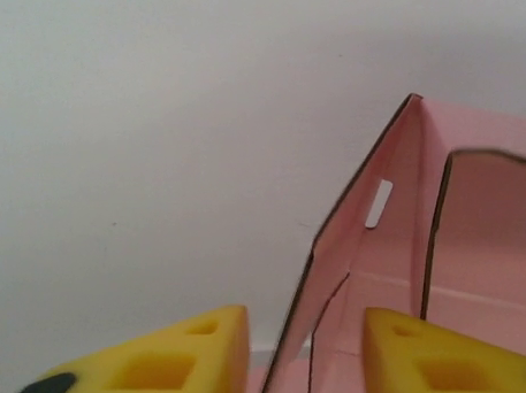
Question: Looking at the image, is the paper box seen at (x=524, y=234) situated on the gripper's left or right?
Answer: Right.

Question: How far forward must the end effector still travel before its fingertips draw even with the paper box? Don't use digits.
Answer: Ten centimetres.

